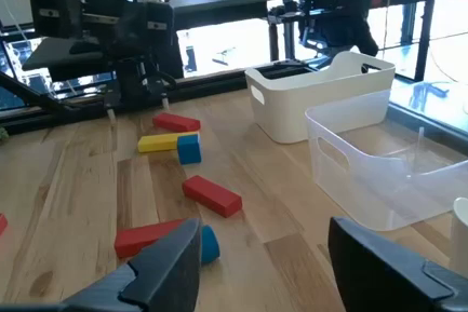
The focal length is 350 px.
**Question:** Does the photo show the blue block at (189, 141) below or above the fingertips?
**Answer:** The blue block at (189, 141) appears above the fingertips in the photo.

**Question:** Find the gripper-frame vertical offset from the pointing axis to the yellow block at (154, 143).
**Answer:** Move the gripper 8.6 cm down.

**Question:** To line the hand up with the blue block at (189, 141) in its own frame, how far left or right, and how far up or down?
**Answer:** Go 7.1 cm to the left and 7.3 cm down.

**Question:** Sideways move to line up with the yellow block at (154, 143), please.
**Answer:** Approximately 12.9 cm to the left.

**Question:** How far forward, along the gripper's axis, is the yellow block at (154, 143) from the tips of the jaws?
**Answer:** Close to 40.3 cm.

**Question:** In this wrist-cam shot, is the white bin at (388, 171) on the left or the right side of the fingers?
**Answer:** The answer is right.

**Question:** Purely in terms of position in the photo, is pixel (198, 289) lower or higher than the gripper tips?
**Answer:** In the photo, pixel (198, 289) appears lower than the gripper tips.

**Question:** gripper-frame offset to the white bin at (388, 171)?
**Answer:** The hand-frame displacement from the fingertips to the white bin at (388, 171) is 11.5 cm to the right, 4.3 cm down and 17.0 cm forward.

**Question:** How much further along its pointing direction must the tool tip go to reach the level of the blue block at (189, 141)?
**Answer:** Around 36.2 cm forward.

